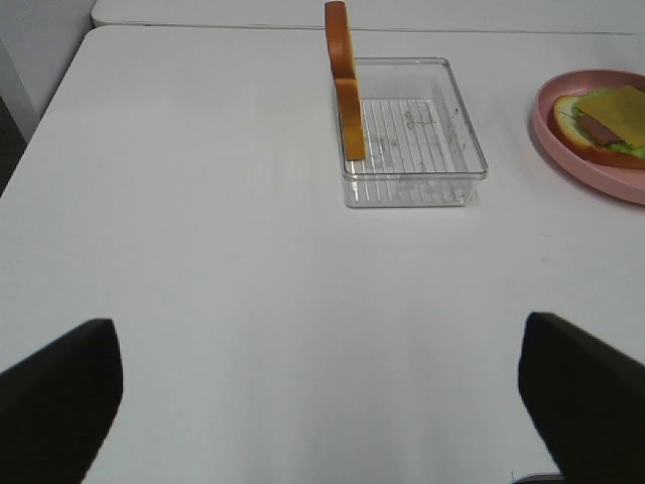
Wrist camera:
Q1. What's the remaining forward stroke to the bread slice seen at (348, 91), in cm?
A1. 36.9

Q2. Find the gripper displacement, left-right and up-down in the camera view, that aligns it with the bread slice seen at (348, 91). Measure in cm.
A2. right 3.1, up 2.1

